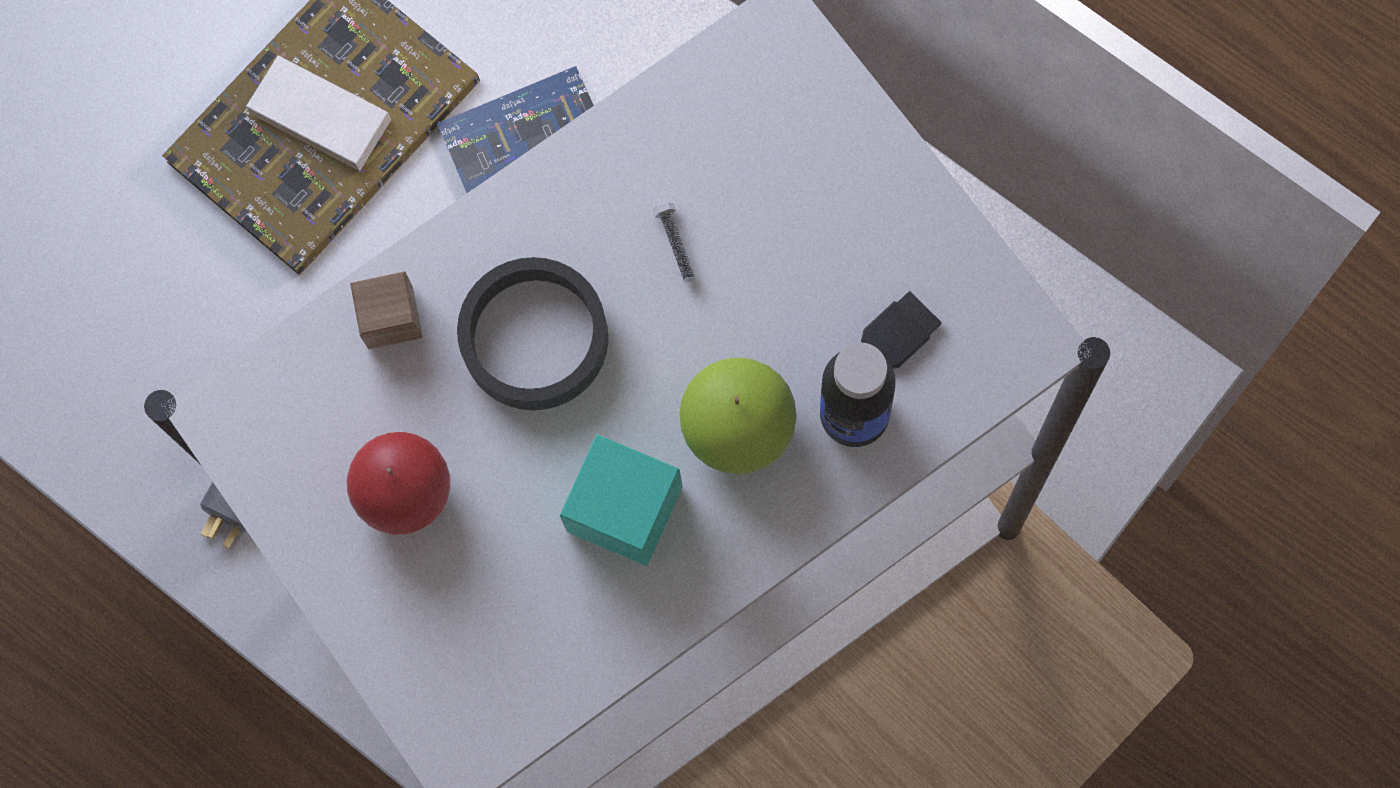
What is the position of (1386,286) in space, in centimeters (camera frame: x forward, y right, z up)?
(286.8, 81.2, 12.7)

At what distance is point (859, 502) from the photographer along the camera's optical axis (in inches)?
58.33

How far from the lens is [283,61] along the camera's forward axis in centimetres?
214.3

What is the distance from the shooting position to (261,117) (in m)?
2.142

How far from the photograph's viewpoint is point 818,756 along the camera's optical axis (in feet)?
6.624

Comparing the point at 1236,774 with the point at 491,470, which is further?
the point at 1236,774

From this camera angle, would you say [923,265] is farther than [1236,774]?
No

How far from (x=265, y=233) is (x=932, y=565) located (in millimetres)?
649

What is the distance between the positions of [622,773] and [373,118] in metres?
0.611

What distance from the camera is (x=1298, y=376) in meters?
2.845

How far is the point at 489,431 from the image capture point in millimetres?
1500

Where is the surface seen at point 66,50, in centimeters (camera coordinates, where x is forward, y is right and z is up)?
(219.4, -57.3, 31.1)

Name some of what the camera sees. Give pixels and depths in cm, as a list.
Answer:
- plug [901,329]: 149.9 cm
- book [296,174]: 213.9 cm

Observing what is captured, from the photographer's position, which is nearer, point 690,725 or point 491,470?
point 491,470

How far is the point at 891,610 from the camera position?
80.09 inches

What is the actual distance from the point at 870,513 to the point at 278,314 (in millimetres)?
815

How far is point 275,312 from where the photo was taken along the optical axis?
212.8 centimetres

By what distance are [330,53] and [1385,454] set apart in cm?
135.6
